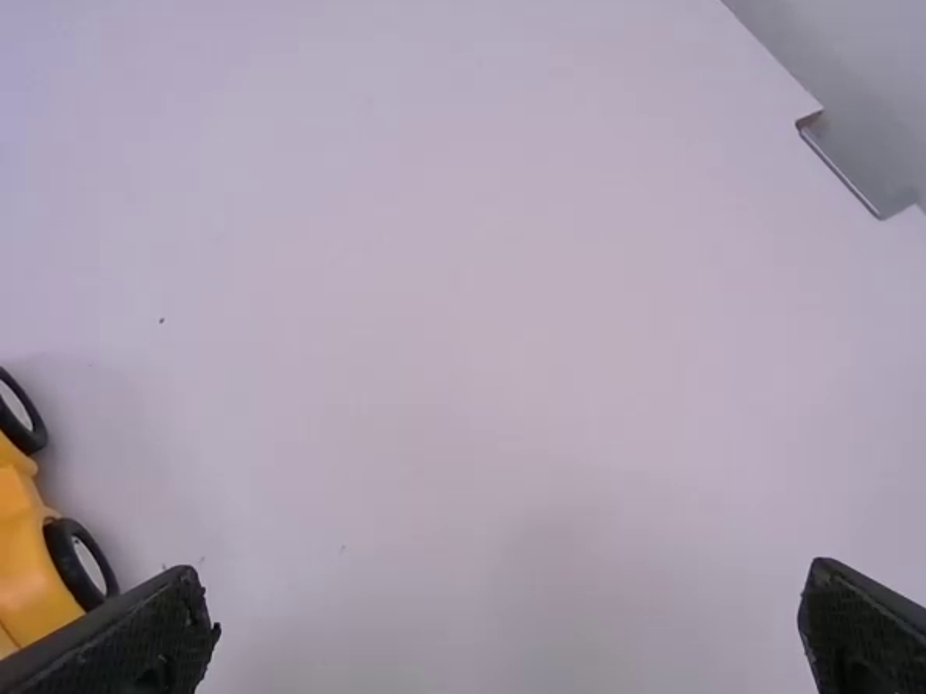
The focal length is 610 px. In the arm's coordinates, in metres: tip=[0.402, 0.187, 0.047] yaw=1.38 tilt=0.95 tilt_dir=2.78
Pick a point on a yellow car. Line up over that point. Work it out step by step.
Yellow car: at (56, 576)
Going straight down, the gripper lands at: (436, 637)
Error right in the picture ≈ -0.085 m
Error up in the picture ≈ 0.008 m
Picture right, in the arm's axes = (cos(yaw), sin(yaw)) = (cos(1.38), sin(1.38)) = (0.190, 0.982)
Picture up, in the arm's axes = (-sin(yaw), cos(yaw)) = (-0.982, 0.190)
Move = error right * picture right + error up * picture up = -0.085 * (0.190, 0.982) + 0.008 * (-0.982, 0.190) = (-0.024, -0.082) m
Goal = tip + move = (0.402, 0.187) + (-0.024, -0.082) = (0.378, 0.105) m
Distance to move = sqrt((-0.024)^2 + (-0.082)^2) = 0.085 m
Lined up already (within 0.02 m)? 0.085 >= 0.02, so no
